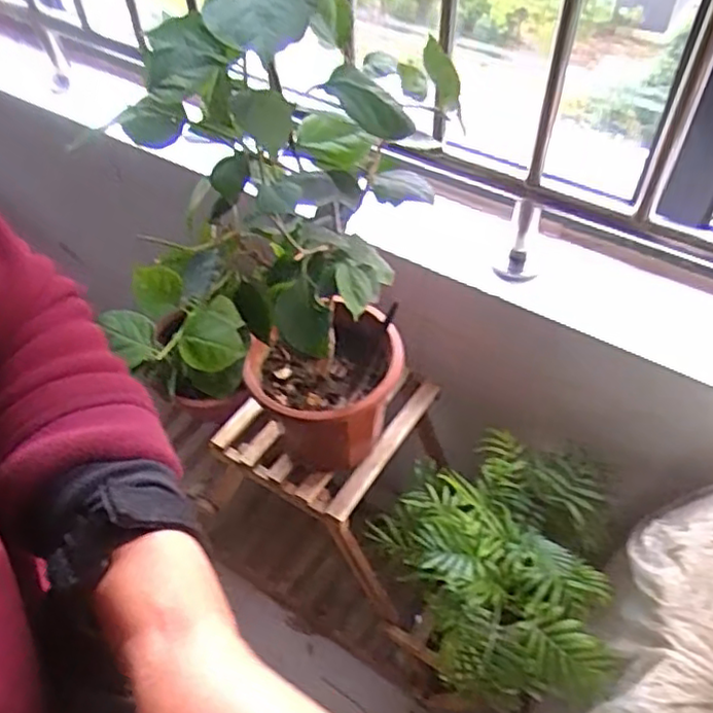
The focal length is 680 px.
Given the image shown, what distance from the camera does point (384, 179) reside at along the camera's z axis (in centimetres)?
66.2

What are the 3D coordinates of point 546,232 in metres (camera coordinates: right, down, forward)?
(0.255, -0.167, 0.928)

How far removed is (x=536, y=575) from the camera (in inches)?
31.28

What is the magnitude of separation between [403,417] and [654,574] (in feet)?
1.12

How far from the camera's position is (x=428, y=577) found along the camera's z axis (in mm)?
778

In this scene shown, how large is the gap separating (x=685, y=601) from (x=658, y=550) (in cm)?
7.1

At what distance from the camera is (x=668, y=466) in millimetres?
906

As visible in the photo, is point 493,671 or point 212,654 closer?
point 212,654

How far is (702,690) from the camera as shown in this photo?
62.6 cm

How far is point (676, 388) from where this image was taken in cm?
77.0

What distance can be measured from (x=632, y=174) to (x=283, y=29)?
0.91 m

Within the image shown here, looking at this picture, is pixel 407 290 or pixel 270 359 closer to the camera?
pixel 270 359

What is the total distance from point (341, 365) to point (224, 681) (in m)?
0.61

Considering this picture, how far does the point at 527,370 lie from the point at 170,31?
1.910 ft

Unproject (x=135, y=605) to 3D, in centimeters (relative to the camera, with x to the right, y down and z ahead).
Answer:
(-7.9, 8.9, 23.6)

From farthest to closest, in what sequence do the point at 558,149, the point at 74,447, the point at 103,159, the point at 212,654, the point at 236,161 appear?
1. the point at 558,149
2. the point at 103,159
3. the point at 236,161
4. the point at 74,447
5. the point at 212,654

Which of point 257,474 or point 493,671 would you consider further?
point 257,474

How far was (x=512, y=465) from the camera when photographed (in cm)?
85.4

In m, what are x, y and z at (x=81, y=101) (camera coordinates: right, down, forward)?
(-0.496, -0.460, 1.214)

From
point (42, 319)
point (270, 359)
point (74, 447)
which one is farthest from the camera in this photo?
point (270, 359)

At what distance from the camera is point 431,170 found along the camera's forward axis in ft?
2.80

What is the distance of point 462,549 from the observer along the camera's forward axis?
0.78 metres

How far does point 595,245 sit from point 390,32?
0.46 metres
